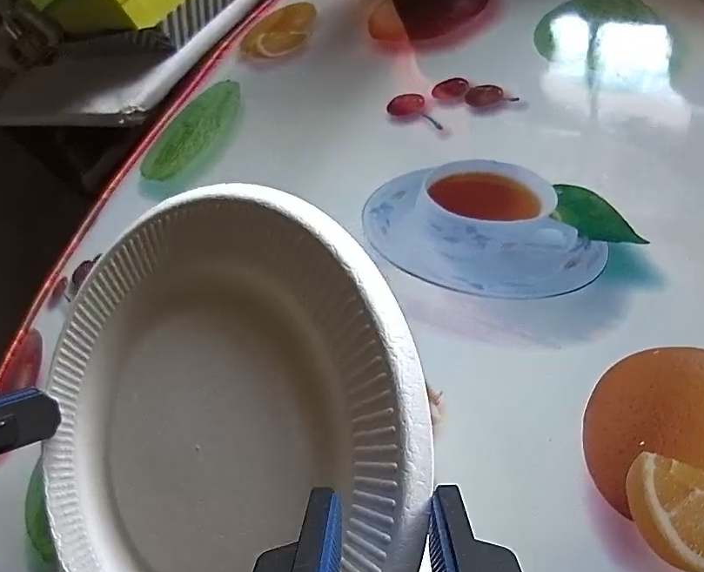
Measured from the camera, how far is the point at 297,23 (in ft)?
1.235

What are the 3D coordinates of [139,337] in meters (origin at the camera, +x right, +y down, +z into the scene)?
(-0.078, 0.017, 0.186)

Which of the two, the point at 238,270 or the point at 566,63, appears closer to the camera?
the point at 238,270

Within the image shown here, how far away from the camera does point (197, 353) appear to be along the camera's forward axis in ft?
0.560

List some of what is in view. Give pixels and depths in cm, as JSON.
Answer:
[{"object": "white ribbed paper plate", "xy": [222, 418], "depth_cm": 15.9}]

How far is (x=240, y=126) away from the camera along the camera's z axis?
32.7 centimetres

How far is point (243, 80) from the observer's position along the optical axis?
1.176 feet

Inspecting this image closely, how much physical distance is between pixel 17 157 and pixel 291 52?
89.8cm

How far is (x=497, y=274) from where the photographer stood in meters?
0.202

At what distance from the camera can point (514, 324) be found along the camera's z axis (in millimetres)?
189

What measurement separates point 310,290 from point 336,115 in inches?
6.98

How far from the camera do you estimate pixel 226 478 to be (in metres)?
0.151

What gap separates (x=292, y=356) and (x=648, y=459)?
0.117 m

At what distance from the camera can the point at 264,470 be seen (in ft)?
0.479

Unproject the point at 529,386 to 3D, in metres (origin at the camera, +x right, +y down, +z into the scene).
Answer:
(0.061, 0.034, 0.175)

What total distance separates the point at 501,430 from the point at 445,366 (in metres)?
0.032

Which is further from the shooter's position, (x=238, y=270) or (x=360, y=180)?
(x=360, y=180)

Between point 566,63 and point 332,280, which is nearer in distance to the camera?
point 332,280
